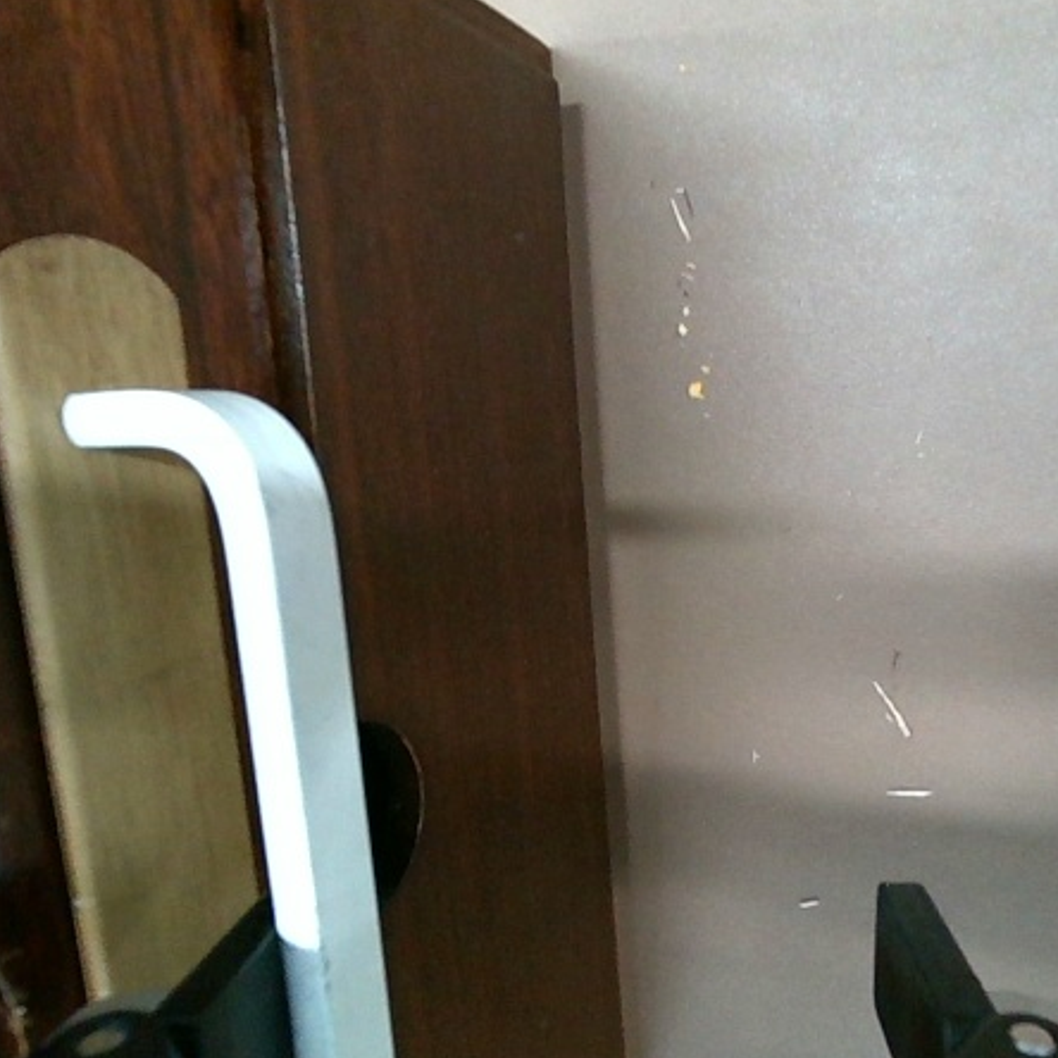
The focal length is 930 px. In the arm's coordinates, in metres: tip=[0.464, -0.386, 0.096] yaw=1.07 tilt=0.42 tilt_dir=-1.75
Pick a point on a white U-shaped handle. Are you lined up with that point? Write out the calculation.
White U-shaped handle: pixel (258, 470)
Where the gripper would land: (771, 700)
Offset right in the image: about -0.024 m
Offset up in the image: about 0.083 m
Image right, in the arm's axes = (cos(yaw), sin(yaw)) = (cos(1.07), sin(1.07)) = (0.480, 0.877)
Image up, in the arm's axes = (-sin(yaw), cos(yaw)) = (-0.877, 0.480)
Move = offset right * image right + offset up * image up = -0.024 * (0.480, 0.877) + 0.083 * (-0.877, 0.480) = (-0.084, 0.019) m
Goal = tip + move = (0.464, -0.386) + (-0.084, 0.019) = (0.380, -0.367) m
Distance to move = sqrt((-0.084)^2 + 0.019^2) = 0.086 m
Lined up (within 0.02 m)? 0.086 >= 0.02, so no
